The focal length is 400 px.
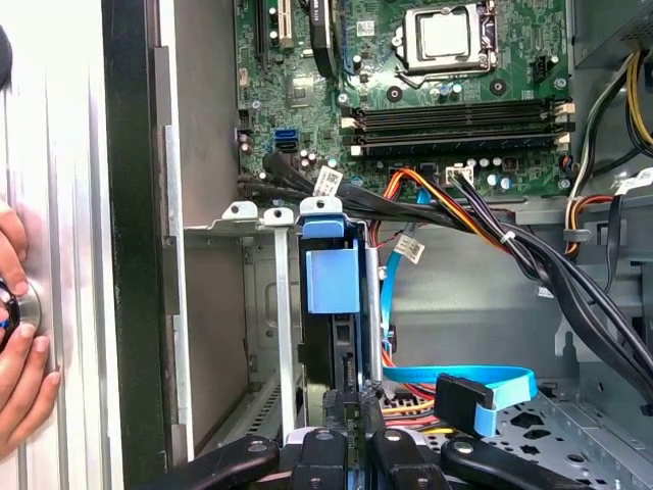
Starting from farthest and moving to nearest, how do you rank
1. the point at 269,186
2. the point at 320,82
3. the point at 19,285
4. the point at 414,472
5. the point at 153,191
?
the point at 19,285
the point at 320,82
the point at 269,186
the point at 153,191
the point at 414,472

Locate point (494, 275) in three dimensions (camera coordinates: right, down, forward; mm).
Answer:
(130, 20, 312)

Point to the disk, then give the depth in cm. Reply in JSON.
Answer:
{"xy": [332, 281], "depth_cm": 16.6}

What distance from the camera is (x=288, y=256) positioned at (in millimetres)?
173

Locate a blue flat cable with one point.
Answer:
[507,390]

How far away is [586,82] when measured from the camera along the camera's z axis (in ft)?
0.968

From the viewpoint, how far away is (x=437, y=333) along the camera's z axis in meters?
0.317

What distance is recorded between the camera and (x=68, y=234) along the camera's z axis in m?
0.351

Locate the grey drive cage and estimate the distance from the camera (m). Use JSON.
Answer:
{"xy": [240, 307], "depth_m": 0.309}

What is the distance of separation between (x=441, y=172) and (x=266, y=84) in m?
0.148

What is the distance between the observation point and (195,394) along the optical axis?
0.212 metres

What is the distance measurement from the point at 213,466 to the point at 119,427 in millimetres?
84

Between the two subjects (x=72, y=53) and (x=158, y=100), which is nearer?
(x=158, y=100)

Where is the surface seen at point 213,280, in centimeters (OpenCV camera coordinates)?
(-7.2, 2.0, 25.8)

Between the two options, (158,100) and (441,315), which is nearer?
(158,100)

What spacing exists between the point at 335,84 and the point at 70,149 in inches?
9.34

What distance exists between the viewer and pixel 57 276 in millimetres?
352

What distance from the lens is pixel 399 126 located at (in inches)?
11.44

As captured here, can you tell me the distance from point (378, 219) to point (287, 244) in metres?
0.094

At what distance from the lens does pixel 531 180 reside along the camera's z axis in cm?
29.2
